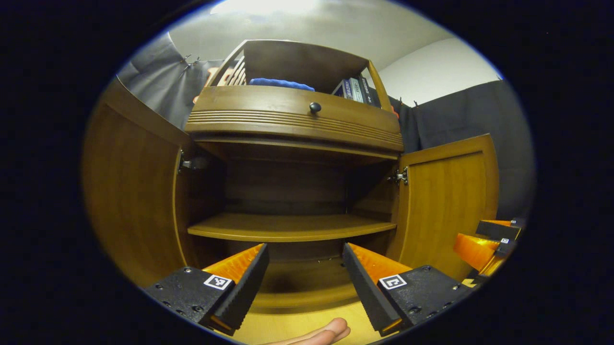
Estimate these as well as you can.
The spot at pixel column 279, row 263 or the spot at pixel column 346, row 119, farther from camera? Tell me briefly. The spot at pixel column 279, row 263 is further away.
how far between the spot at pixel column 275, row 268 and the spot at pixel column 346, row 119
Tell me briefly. 665 mm
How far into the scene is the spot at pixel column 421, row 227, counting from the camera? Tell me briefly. Roughly 263 mm.
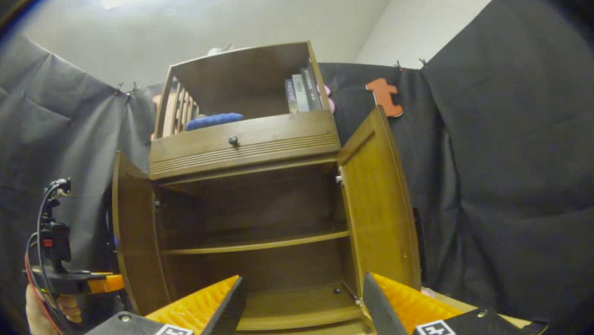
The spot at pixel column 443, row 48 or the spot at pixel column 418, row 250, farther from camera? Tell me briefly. The spot at pixel column 443, row 48 is further away.
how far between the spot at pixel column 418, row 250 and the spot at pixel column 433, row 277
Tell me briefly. 908 mm
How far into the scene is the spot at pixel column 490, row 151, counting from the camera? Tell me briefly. Roughly 781 mm.
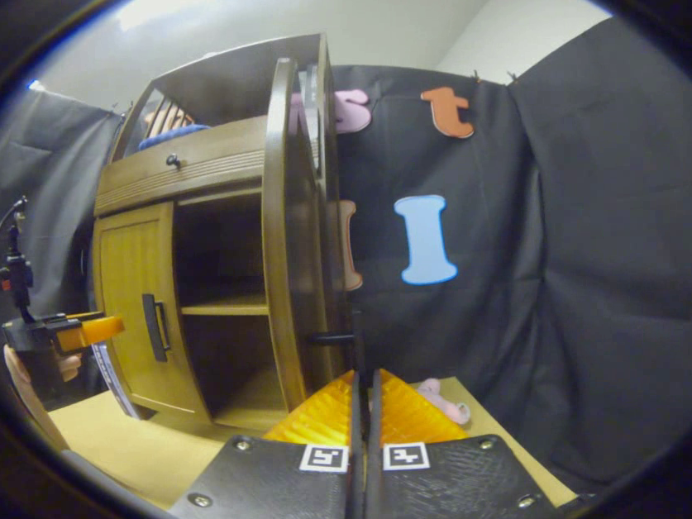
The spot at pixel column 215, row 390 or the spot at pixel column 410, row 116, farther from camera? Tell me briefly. The spot at pixel column 410, row 116 is further away.
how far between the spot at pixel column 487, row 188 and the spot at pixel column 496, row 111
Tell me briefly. 493 mm
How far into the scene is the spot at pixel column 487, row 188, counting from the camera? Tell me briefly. Roughly 790 mm.
